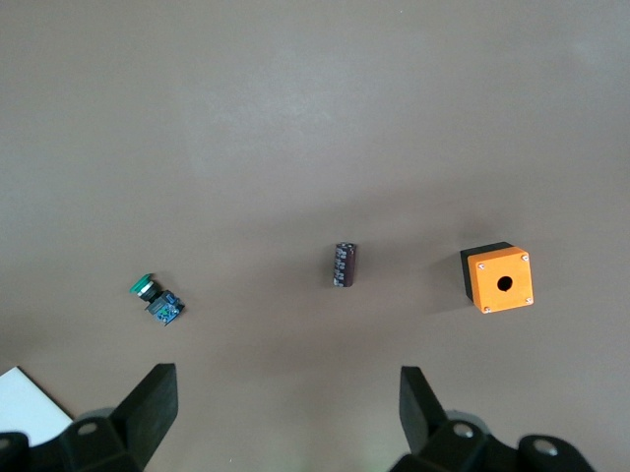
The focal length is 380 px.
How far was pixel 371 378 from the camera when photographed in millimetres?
627

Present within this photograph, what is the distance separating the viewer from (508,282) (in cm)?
52.8

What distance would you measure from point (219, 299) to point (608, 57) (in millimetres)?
653

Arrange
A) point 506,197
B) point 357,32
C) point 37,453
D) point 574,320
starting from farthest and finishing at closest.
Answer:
point 574,320 > point 506,197 > point 357,32 > point 37,453

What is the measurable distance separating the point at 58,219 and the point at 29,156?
0.099m

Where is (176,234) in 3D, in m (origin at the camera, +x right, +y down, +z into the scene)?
(-0.214, -0.005, 0.578)

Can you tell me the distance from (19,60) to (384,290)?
0.617 metres

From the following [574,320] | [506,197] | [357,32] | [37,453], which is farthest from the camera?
[574,320]

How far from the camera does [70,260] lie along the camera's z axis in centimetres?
59.0

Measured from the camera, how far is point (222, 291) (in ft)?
1.960

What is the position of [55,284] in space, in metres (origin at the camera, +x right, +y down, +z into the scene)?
(-0.416, 0.075, 0.600)

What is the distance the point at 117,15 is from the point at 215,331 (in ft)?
1.564

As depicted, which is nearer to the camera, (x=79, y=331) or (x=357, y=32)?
(x=357, y=32)

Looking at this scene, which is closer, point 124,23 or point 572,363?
point 124,23

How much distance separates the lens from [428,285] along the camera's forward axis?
1.932 feet

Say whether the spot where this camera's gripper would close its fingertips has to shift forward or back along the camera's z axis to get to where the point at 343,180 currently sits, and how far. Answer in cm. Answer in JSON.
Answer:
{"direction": "forward", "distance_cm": 39.1}

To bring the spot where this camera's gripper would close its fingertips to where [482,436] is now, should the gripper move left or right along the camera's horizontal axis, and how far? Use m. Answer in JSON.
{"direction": "right", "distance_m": 0.055}

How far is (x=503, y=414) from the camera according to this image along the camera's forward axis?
0.639 metres

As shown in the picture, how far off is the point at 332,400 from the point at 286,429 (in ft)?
0.317

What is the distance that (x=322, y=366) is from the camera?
2.046ft

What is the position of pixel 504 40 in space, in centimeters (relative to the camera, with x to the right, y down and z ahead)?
(25.2, -26.6, 50.8)

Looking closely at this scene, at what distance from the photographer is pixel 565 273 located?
0.581 m

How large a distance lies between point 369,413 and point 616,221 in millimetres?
488

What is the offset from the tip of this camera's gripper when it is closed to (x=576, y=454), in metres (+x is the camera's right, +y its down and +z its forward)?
(0.075, -0.006, -0.070)

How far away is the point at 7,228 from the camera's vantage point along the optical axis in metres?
0.581

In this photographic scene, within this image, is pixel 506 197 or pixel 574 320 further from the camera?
pixel 574 320

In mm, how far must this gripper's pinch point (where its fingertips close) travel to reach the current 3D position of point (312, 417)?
543
